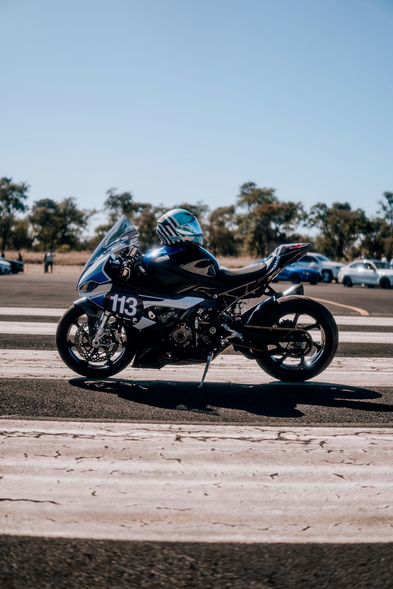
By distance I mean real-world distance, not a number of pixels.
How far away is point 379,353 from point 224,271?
2.90 m

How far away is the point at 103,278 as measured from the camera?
5.19m

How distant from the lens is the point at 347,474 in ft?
10.1

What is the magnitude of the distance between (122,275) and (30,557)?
10.5 ft

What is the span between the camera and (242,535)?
2.44 m

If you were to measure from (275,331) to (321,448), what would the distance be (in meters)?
1.78

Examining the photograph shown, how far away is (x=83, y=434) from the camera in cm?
363

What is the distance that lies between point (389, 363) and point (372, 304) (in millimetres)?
9758

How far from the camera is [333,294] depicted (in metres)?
21.0

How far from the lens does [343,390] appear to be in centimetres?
502

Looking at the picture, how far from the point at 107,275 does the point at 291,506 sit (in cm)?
303

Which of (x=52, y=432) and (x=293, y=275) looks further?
(x=293, y=275)

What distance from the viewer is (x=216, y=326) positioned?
199 inches

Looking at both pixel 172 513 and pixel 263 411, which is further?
pixel 263 411

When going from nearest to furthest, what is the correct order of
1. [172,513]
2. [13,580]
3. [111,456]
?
[13,580]
[172,513]
[111,456]

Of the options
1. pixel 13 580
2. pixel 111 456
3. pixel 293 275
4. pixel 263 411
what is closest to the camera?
pixel 13 580

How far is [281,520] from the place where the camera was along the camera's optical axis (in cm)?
257

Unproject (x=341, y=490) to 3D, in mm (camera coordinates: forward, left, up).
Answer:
(2885, -741, -1002)

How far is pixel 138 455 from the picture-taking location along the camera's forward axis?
3.28 meters

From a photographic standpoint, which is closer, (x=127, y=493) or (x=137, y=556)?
(x=137, y=556)

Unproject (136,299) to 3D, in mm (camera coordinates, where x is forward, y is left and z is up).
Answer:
(5086, 544, -48)

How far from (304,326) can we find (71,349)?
2.20 m

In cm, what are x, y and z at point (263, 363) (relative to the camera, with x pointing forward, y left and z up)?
(532, -64, -65)
